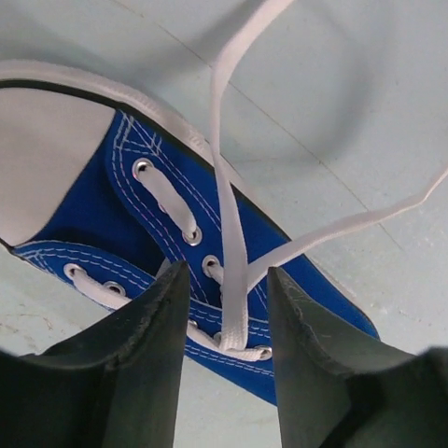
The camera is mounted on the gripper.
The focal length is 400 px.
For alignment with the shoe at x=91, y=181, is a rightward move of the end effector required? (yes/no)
no
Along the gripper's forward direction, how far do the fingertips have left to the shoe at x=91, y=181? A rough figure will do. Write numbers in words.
three centimetres
